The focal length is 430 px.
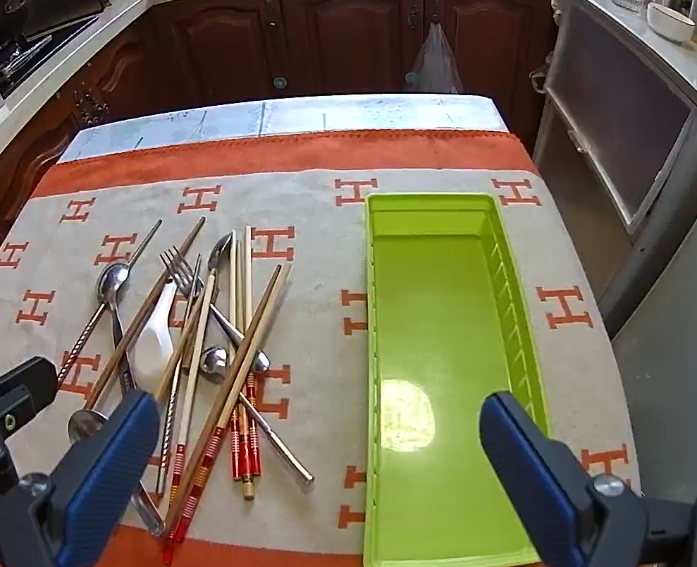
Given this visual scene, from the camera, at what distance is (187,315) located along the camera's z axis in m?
0.36

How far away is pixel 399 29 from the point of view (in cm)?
98.3

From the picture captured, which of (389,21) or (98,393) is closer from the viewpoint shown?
(98,393)

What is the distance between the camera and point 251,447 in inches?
11.29

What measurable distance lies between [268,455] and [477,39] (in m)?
1.12

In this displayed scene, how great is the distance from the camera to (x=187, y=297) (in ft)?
1.23

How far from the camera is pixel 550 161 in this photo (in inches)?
44.05

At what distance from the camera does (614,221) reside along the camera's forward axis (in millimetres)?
790

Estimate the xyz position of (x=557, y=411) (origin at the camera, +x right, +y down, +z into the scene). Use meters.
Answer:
(0.161, 0.098, 0.294)

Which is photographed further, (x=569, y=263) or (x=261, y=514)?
(x=569, y=263)

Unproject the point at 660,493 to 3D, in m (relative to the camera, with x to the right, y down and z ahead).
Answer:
(0.568, 0.375, 0.556)

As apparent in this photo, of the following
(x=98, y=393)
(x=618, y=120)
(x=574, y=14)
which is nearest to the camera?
(x=98, y=393)

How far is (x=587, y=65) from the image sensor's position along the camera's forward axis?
2.625ft

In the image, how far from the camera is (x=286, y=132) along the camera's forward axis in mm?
534

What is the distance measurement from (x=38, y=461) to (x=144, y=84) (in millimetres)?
970

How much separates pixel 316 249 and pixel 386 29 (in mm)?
866

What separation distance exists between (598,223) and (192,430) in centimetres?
93.3

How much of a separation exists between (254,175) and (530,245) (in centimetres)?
31.0

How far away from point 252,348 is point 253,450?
0.264 feet

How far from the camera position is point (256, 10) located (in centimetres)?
93.2

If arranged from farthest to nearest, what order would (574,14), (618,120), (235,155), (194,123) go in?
(574,14) → (618,120) → (194,123) → (235,155)

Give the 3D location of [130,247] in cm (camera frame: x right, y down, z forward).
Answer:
(-23.1, -3.8, 41.8)

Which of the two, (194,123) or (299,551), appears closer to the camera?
(299,551)
